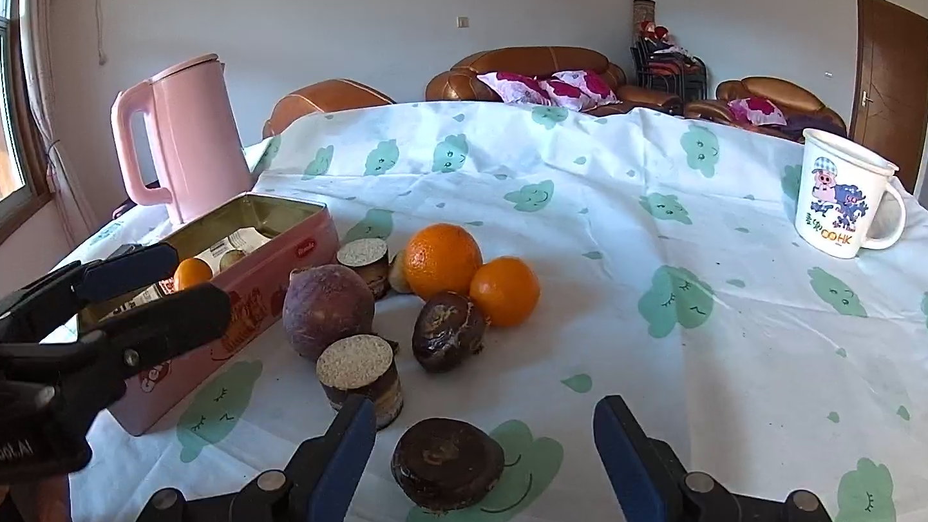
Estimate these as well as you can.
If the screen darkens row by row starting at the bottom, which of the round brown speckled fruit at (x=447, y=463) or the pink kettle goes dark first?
the round brown speckled fruit

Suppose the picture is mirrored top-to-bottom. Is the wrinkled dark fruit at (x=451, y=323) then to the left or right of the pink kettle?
right

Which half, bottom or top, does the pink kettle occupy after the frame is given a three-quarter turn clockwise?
bottom

